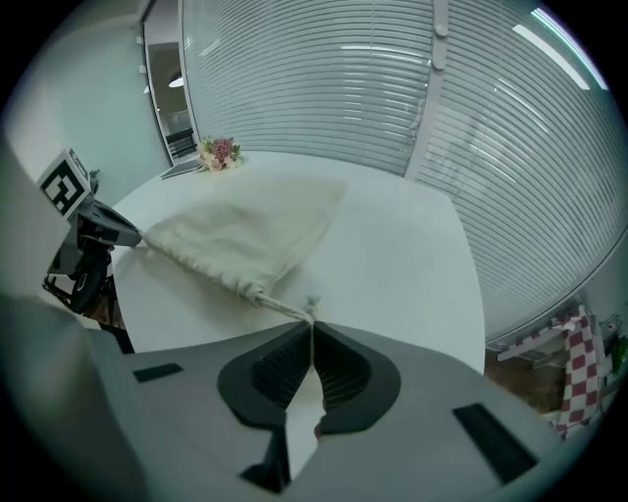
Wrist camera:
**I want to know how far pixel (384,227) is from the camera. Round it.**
The picture puts pixel (384,227) at a depth of 22 cm.

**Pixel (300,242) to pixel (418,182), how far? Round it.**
The vector from pixel (300,242) to pixel (418,182) has a length of 41 cm.

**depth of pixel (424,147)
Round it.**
The scene depth at pixel (424,147) is 29 cm.

